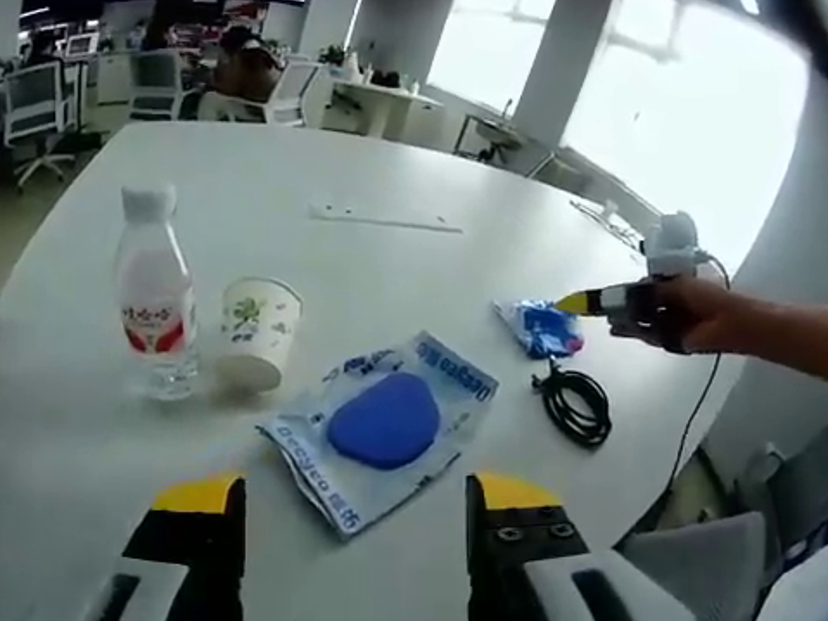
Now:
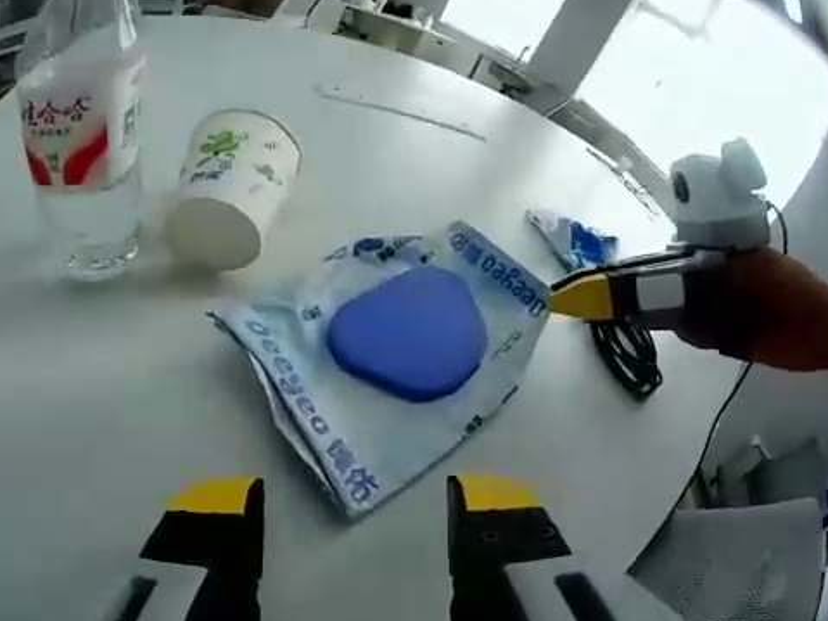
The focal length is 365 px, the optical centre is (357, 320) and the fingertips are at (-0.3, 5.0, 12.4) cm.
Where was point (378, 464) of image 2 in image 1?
[360, 507]
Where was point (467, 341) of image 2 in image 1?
[425, 425]
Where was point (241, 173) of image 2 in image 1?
[264, 334]
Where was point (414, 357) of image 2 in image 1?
[385, 440]
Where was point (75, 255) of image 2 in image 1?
[151, 380]
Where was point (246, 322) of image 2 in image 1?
[277, 428]
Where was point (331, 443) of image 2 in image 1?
[330, 495]
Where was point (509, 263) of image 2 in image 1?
[460, 362]
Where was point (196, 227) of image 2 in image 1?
[239, 370]
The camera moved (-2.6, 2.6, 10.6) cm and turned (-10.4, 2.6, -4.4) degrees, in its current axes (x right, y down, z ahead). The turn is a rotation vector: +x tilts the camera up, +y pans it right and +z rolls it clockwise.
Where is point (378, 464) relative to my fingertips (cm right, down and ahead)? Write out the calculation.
Same point in image 1: (360, 507)
Lens distortion: noticeable, but triangulation still works here
Without the rotation = (360, 507) rotated by (10.4, -2.6, 4.4) degrees = (333, 429)
Parallax in x = 333 - 378 = -45 px
Pixels from centre = 333 - 357 = -24 px
Depth = (focal length * move right - pixels from centre * move ahead) / parallax = (365 * (-2.6) - (-24) * 10.6) / (-45) = (-949 - (-254.4)) / (-45) = -694.6 / (-45) = 15.4 cm
Right of the camera ~ 0.9 cm
Down from the camera ~ 6.4 cm
From the fingertips = (right, down, depth) - fingertips = (0.9, 6.4, 15.4) - (-0.3, 5.0, 12.4) = (1.2, 1.4, 3.0) cm
Would closing now pinch that exact spot? no
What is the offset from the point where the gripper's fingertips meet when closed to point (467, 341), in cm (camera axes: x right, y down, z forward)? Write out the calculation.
Same point in image 1: (425, 425)
Lens distortion: small
Without the rotation = (425, 425) rotated by (10.4, -2.6, 4.4) degrees = (400, 360)
Parallax in x = 400 - 467 = -67 px
Pixels from centre = 400 - 357 = 43 px
Depth = (focal length * move right - pixels from centre * move ahead) / parallax = (365 * (-2.6) - 43 * 10.6) / (-67) = (-949 - 455.8) / (-67) = -1404.8 / (-67) = 21.0 cm
Right of the camera ~ 6.5 cm
Down from the camera ~ 1.3 cm
From the fingertips = (right, down, depth) - fingertips = (6.5, 1.3, 21.0) - (-0.3, 5.0, 12.4) = (6.8, -3.7, 8.6) cm
Would closing now pinch that exact spot? no
